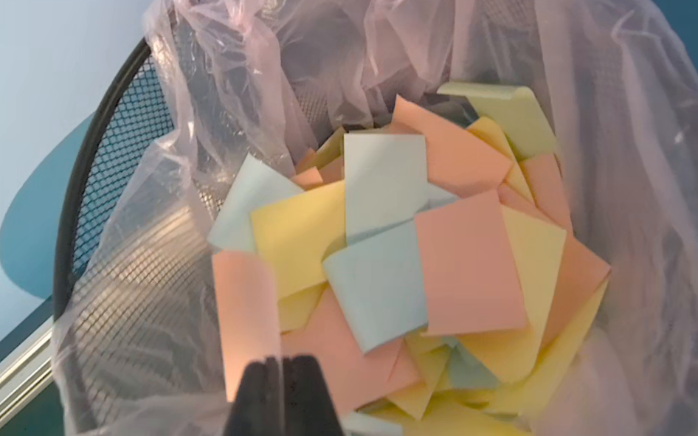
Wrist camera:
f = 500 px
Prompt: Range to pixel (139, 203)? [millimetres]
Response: Approximately 225 millimetres.

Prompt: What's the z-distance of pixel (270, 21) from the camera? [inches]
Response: Approximately 8.7 inches.

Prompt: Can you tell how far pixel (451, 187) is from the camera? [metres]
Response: Approximately 0.301 metres.

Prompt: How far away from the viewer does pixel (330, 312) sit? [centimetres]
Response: Approximately 29.1 centimetres.

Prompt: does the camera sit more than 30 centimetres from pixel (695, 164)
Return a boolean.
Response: False

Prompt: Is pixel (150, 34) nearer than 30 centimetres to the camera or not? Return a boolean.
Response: True

